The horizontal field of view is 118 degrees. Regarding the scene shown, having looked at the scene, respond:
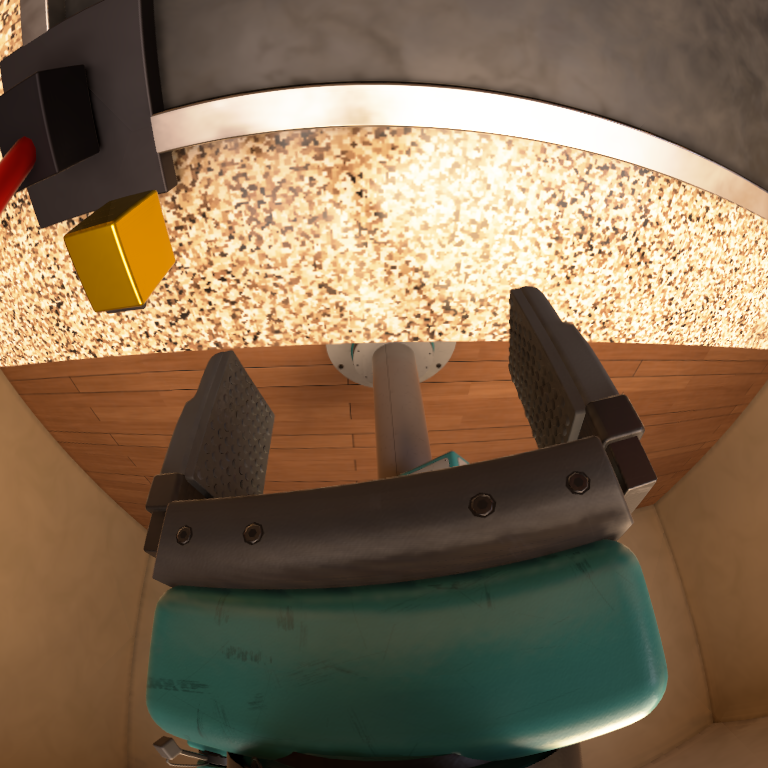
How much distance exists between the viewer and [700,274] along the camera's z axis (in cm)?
29.8

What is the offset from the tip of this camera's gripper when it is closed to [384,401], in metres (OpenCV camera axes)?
(0.004, 0.066, 1.082)

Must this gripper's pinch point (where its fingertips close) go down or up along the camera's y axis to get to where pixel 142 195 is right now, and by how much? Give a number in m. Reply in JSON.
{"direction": "up", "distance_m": 0.073}

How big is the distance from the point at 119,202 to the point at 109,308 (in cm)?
4.8

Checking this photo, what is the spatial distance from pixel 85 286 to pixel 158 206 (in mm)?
48

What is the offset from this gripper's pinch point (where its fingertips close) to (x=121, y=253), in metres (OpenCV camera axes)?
(-0.098, -0.041, -0.018)

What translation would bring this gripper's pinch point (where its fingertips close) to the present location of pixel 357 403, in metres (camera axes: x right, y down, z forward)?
(-0.129, 0.105, 1.712)

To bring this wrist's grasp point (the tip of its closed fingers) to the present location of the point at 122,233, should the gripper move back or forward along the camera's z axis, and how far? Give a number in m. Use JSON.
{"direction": "back", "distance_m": 0.021}

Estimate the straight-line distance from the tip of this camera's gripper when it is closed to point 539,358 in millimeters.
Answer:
57

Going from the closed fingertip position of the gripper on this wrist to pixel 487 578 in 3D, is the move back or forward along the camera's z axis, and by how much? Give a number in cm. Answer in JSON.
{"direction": "back", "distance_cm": 7.9}

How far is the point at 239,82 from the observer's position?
176mm

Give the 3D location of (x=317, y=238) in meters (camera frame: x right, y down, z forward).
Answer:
(-0.052, -0.114, 0.274)

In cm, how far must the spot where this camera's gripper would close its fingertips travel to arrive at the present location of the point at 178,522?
8.4

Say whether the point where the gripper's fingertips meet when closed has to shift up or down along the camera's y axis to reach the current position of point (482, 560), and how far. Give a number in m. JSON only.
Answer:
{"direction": "down", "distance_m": 0.037}

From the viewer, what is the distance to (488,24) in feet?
0.506

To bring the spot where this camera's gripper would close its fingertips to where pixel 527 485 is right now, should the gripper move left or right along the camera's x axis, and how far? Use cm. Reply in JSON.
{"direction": "right", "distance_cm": 2.8}

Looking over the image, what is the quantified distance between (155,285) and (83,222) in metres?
0.045

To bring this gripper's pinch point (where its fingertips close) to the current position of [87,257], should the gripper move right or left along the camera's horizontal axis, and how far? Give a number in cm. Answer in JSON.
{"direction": "left", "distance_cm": 11.6}

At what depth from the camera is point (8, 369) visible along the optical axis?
4.837 feet

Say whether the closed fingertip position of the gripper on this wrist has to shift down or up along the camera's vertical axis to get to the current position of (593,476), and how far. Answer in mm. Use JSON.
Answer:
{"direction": "down", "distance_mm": 25}
